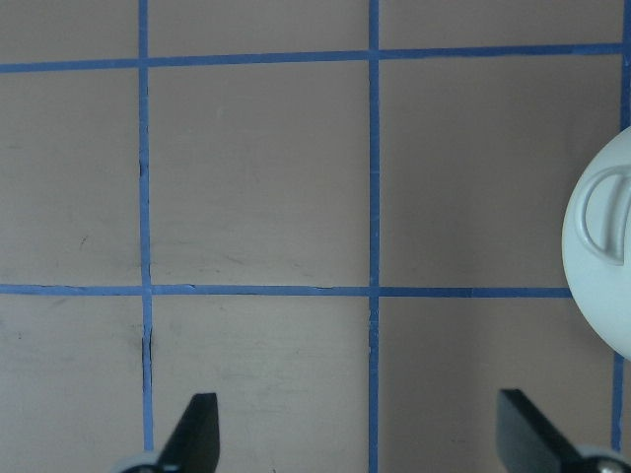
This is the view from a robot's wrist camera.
1. Find the depth of point x=582, y=343. A rough figure will do.
roughly 0.45 metres
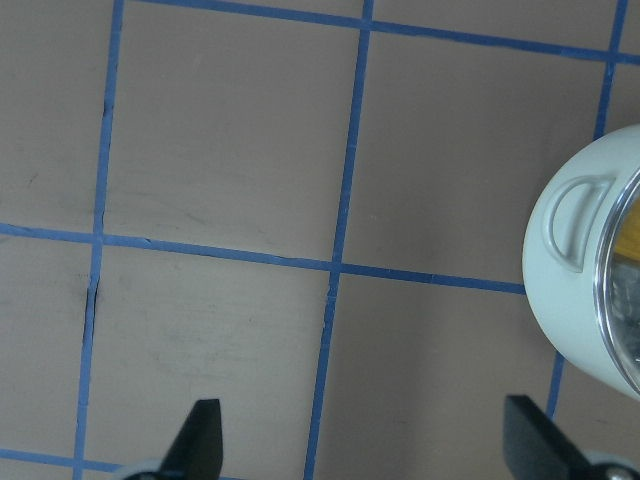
2. Find the depth of point x=127, y=45. A rough figure will do.
roughly 0.45 metres
